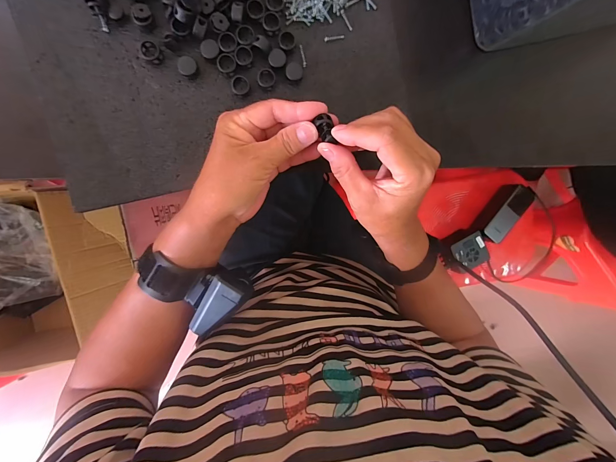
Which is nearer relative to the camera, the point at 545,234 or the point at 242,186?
the point at 242,186

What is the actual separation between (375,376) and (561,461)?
0.411ft

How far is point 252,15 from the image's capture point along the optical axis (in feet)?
0.820

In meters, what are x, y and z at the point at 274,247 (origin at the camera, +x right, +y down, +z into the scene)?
(-0.052, 0.025, 0.428)

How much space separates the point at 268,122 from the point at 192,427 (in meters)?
0.237

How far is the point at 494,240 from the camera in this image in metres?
0.596

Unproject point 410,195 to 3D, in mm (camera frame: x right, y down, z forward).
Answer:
(80, -28, 213)

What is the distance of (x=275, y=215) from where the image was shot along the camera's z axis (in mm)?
425

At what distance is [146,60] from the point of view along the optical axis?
25.0cm

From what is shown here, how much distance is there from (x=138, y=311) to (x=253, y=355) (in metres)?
0.109

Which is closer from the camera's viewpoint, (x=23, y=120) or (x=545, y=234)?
(x=23, y=120)

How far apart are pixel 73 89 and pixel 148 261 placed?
17.0 cm

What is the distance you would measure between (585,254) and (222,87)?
3.083 ft

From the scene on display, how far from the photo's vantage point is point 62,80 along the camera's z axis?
0.241 meters

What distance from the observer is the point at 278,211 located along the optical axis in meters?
0.425

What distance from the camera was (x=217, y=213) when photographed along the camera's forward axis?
0.711 ft

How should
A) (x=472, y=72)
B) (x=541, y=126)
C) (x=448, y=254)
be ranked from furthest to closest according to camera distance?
(x=448, y=254) > (x=541, y=126) > (x=472, y=72)

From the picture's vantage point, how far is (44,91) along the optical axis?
238 millimetres

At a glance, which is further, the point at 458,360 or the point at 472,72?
the point at 472,72

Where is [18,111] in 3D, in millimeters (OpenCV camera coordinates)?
(-256, -106, 242)

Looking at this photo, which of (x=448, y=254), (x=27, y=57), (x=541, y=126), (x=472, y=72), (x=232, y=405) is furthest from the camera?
(x=448, y=254)

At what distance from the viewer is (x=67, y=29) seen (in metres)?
0.240

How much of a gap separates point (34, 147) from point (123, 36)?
130 mm
